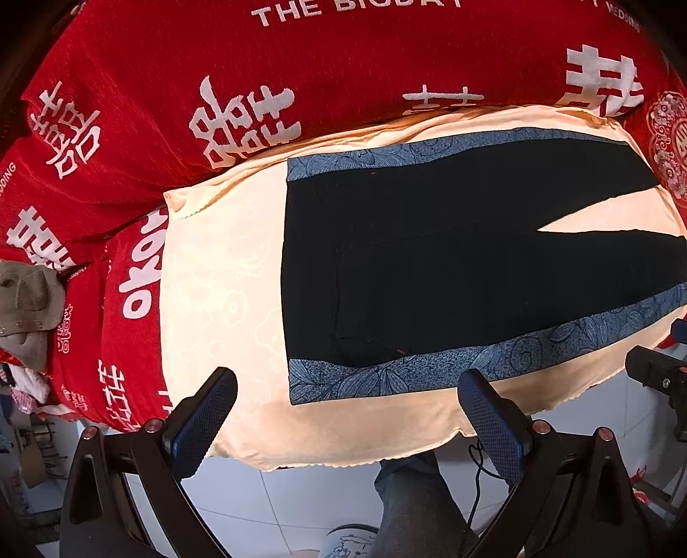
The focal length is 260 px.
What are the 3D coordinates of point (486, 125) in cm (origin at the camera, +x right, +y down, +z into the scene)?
(25.1, -29.7, 35.2)

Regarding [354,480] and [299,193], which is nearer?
[299,193]

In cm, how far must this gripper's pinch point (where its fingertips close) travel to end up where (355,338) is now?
17.2

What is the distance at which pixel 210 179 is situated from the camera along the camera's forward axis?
0.433 m

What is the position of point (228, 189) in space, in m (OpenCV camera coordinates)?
(-0.216, -0.191, 0.432)

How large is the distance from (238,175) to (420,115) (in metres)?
0.346

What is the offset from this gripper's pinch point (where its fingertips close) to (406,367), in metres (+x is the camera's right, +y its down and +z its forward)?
(0.068, 0.048, 0.148)

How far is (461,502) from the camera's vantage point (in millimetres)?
648

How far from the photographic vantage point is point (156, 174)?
38.7 cm

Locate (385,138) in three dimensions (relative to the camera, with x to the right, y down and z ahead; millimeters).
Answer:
(69, -263, 396)

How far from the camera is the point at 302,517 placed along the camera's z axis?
2.393 feet

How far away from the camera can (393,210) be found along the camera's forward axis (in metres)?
0.343

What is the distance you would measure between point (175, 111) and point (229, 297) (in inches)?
13.03

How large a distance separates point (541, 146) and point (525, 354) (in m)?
0.356

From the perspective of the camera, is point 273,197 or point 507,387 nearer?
point 507,387

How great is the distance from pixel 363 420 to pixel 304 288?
0.604 feet

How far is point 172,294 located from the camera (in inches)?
15.62

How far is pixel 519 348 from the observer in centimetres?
26.5

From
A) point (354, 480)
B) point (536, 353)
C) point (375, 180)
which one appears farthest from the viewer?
point (354, 480)

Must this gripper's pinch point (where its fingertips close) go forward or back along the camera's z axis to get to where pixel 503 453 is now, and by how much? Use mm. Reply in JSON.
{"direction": "back", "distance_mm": 67}

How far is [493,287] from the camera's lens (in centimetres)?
28.5

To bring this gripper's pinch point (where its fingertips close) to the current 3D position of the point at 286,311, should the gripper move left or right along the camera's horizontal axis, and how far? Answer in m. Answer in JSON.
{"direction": "left", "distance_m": 0.074}

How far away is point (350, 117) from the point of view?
1.196 ft

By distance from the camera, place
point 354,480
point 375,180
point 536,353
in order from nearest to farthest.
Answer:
point 536,353 < point 375,180 < point 354,480

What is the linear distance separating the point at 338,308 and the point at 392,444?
198 mm

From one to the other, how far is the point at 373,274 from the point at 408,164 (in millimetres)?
198
